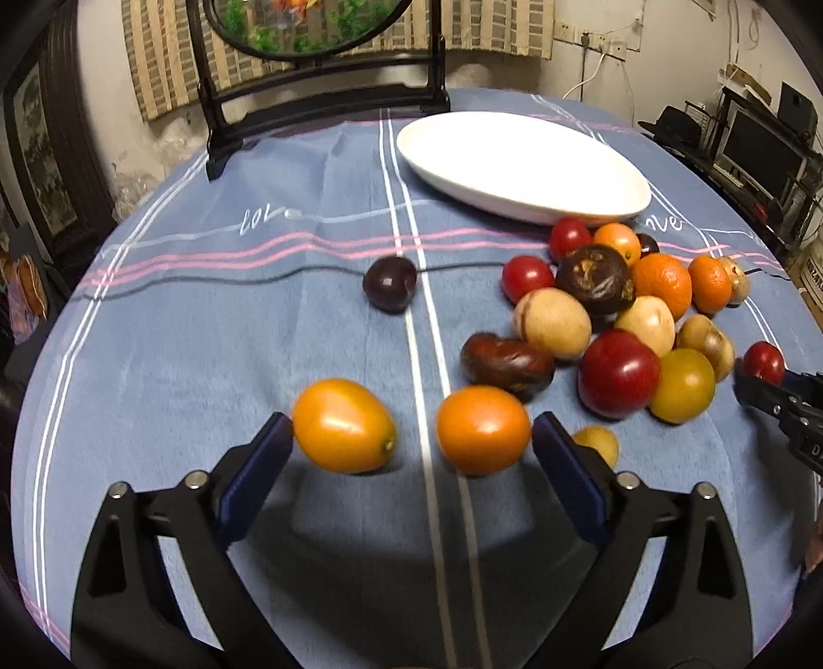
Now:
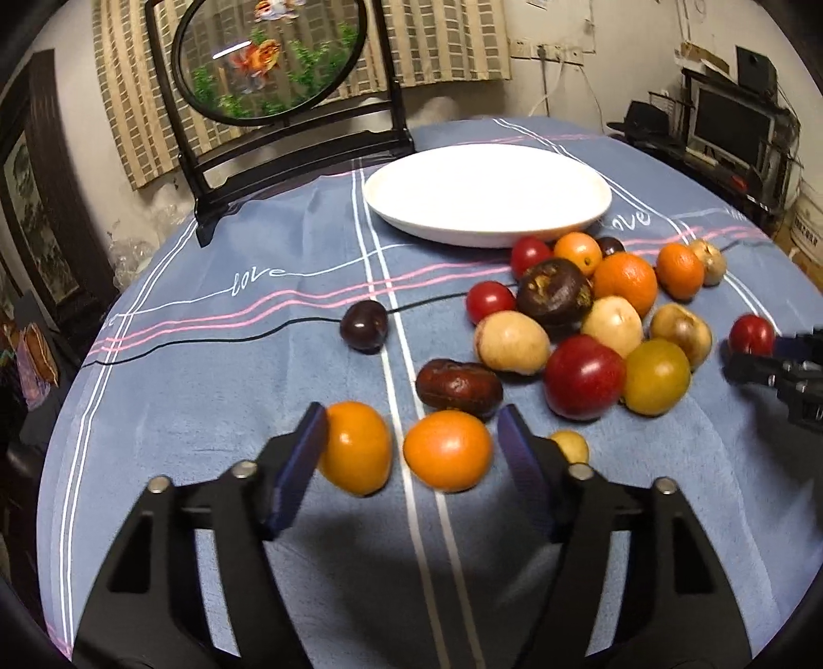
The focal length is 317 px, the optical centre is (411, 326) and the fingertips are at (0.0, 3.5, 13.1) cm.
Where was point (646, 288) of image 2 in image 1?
[683, 294]
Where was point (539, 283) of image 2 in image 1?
[584, 267]
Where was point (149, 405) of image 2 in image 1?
[137, 348]
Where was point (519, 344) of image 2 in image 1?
[567, 325]
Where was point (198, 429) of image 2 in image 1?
[190, 379]
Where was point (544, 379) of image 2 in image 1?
[580, 368]
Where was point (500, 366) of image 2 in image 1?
[543, 346]
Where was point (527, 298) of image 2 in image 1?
[570, 281]
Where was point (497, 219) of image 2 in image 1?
[538, 193]
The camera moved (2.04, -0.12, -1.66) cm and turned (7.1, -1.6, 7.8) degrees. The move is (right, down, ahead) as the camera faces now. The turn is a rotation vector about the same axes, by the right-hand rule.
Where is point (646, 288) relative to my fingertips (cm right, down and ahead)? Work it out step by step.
Match in image 1: (683, 294)
Lens distortion: too large to triangulate
Estimated depth ≈ 14.7 cm
Right of the camera ≈ 13.8 cm
Down from the camera ≈ -2.2 cm
From the fingertips = (right, down, depth) - fingertips = (13.8, -2.2, 14.7) - (0.0, 3.5, 13.1) = (13.8, -5.7, 1.6) cm
Between the fingers? no
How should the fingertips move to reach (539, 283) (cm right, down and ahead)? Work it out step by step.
Match in image 1: (584, 267)
Lens distortion: too large to triangulate
Estimated depth ≈ 16.3 cm
Right of the camera ≈ 7.1 cm
Down from the camera ≈ -2.4 cm
From the fingertips = (right, down, depth) - fingertips = (7.1, -2.4, 16.3) - (0.0, 3.5, 13.1) = (7.1, -5.9, 3.2) cm
Between the fingers? no
